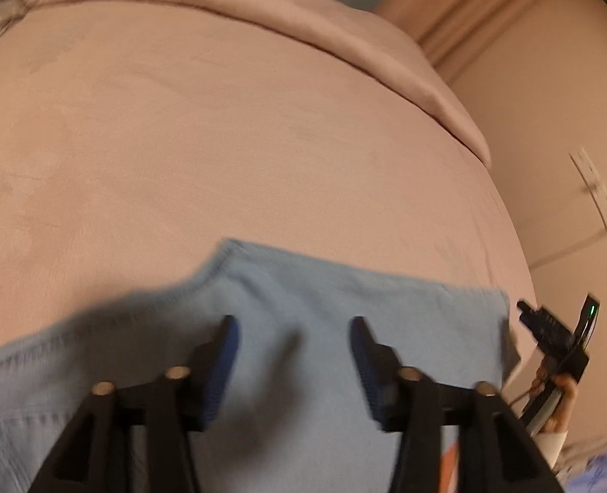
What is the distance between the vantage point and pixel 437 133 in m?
0.57

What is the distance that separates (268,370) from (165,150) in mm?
174

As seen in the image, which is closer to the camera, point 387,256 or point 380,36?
point 387,256

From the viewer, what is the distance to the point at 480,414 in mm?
54

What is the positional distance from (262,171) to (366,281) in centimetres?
12.7

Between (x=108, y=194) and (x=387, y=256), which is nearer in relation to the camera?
(x=108, y=194)

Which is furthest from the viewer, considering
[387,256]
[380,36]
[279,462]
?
[380,36]

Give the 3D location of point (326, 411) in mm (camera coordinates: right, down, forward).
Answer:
(16, 108, 151)

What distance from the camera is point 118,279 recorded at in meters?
0.12

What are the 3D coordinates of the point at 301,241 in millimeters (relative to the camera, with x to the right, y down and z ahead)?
(-1, -3, 204)

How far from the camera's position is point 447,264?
12.17 inches

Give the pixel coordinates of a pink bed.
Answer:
[209, 145]

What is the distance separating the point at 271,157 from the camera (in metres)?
0.23

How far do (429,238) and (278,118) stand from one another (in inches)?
9.06

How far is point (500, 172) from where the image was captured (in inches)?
40.87

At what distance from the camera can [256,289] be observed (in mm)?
165

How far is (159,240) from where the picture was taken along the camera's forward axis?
14.8 centimetres

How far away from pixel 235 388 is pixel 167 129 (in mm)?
201
